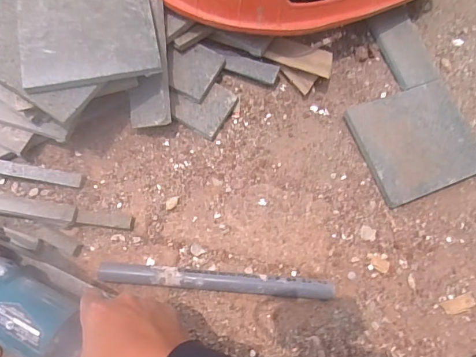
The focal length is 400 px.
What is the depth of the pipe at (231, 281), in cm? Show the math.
Endpoints: (97, 271), (334, 290)
Physical size ≈ 27.7 cm
Apparent size = √((334 - 97)² + (290 - 271)²) = 238 px
Distance = focal length × physical size / apparent size = 400 × 27.7 / 238 = 46.6 cm
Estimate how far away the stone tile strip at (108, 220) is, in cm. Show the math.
Endpoints: (76, 215), (134, 222)
Physical size ≈ 7.0 cm
Apparent size = √((134 - 76)² + (222 - 215)²) = 58 px
Distance = focal length × physical size / apparent size = 400 × 7.0 / 58 = 48.3 cm
